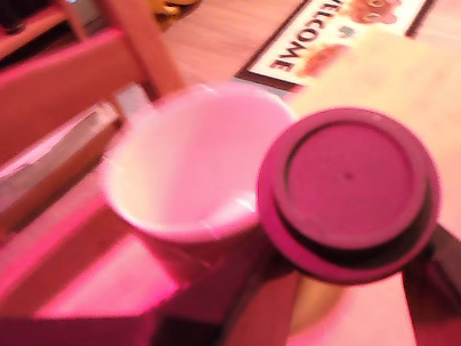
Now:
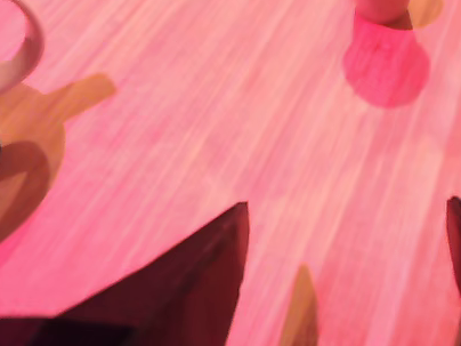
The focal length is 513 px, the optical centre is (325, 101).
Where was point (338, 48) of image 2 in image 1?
out of view
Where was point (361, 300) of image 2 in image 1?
out of view
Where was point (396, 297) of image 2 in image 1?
out of view
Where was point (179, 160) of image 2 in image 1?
hidden
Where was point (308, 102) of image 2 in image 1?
out of view
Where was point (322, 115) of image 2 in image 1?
out of view
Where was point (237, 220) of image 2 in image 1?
on the gripper
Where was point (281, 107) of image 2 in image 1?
out of view
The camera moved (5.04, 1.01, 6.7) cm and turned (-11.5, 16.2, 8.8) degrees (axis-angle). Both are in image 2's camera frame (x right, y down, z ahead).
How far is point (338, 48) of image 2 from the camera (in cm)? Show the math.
Match in image 1: out of view, so can't triangulate
Depth ≈ 22.8 cm
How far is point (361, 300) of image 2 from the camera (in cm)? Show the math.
Match in image 1: out of view, so can't triangulate
Depth ≈ 16.5 cm
